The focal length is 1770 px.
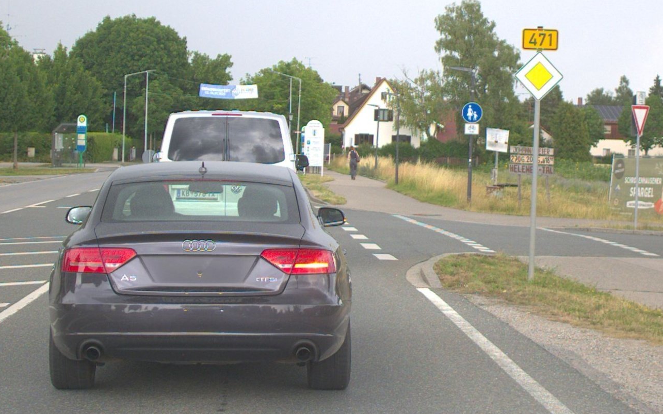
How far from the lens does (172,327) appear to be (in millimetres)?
9608

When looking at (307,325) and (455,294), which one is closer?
(307,325)

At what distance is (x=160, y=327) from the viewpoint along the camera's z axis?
31.6 ft

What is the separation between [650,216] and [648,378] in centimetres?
3003

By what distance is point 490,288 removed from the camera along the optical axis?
740 inches

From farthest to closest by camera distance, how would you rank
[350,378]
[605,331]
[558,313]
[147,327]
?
[558,313]
[605,331]
[350,378]
[147,327]

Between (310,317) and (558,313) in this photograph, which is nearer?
(310,317)

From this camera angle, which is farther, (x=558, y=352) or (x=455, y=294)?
(x=455, y=294)

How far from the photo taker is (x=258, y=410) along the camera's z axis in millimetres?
9951

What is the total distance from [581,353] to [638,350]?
0.64 m

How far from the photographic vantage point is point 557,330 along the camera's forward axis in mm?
15405

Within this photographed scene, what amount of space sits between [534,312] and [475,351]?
12.3 feet

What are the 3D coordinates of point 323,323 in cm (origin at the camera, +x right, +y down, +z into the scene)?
(-4, 63, 968)

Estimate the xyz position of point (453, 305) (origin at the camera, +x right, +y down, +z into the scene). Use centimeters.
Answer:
(117, 94, 1708)

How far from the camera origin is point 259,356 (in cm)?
964

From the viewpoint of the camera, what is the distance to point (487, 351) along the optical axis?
1322 cm

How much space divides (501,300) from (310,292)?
8303 mm

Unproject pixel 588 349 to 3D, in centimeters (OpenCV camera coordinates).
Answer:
(203, 112, 1403)

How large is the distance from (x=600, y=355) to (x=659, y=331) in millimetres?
2015

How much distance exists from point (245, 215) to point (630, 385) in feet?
11.0

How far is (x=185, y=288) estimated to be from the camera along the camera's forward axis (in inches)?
378

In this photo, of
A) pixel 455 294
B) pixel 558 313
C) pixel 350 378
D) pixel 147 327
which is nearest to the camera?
pixel 147 327

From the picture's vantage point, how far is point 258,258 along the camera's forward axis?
974 cm
